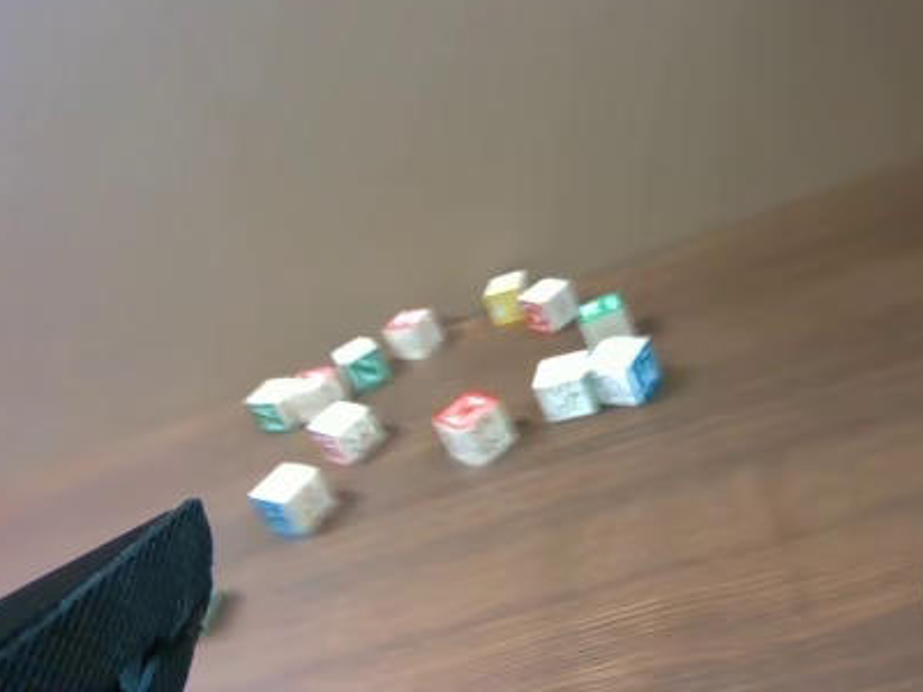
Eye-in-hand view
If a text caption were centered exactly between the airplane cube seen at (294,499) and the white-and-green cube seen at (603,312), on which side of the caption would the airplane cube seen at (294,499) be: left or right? left
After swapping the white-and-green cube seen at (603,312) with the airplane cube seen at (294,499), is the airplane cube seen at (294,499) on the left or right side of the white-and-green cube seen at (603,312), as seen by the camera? right
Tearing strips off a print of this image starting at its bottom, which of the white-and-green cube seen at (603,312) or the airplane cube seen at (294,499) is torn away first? the airplane cube
